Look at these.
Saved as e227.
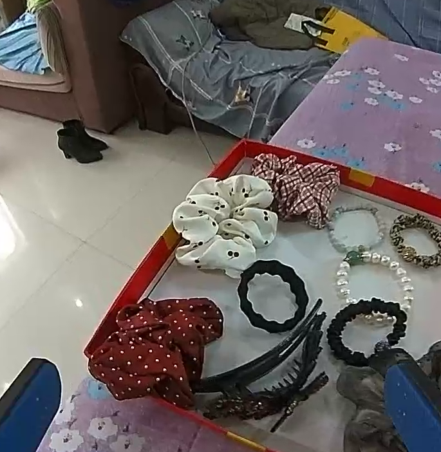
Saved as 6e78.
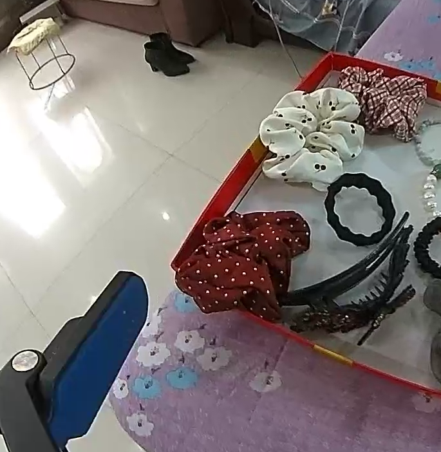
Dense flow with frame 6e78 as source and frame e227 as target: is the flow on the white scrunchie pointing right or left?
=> left
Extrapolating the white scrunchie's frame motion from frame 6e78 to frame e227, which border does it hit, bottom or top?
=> bottom
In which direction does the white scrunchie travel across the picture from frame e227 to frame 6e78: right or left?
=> right
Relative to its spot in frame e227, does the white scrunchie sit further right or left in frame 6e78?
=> right
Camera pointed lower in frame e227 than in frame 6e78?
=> no
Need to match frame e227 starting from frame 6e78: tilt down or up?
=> up
